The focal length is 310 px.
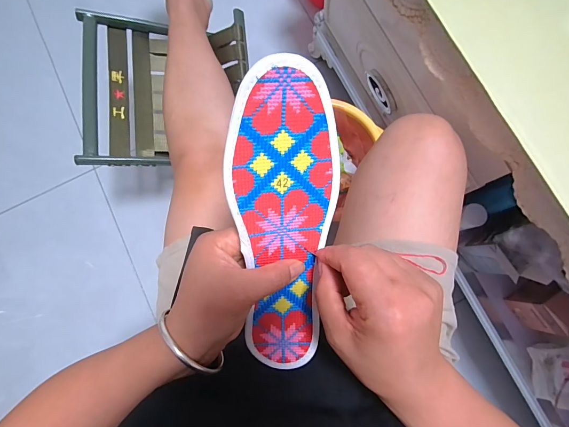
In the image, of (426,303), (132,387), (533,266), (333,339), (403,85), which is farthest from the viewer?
(403,85)

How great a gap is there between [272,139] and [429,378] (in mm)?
196

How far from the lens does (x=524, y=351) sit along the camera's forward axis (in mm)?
669

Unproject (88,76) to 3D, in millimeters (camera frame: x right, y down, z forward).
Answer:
(-389, -272, 617)

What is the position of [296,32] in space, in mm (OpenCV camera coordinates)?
(37, -557, 959)

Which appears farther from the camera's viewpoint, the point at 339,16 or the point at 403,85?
the point at 339,16

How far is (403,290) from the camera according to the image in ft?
0.636

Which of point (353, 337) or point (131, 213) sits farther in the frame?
point (131, 213)

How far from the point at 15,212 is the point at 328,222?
1.178 metres

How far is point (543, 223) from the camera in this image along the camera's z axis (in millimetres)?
412

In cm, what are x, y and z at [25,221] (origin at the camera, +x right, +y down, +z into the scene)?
(-87.1, 2.6, 103.6)

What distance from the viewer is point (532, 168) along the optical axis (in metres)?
0.395

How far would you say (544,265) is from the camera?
530 mm

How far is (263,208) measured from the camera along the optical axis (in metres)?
0.232

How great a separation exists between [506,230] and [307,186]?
1.768 ft

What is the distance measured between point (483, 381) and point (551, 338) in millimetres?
263

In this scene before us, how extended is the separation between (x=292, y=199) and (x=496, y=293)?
2.273ft

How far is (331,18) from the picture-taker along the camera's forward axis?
2.514ft

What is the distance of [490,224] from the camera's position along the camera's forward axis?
24.71 inches

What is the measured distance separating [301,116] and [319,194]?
0.061 meters

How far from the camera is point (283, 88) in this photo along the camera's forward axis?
0.197 m

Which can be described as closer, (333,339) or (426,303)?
(426,303)

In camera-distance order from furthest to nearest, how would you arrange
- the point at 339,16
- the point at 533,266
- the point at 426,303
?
the point at 339,16
the point at 533,266
the point at 426,303
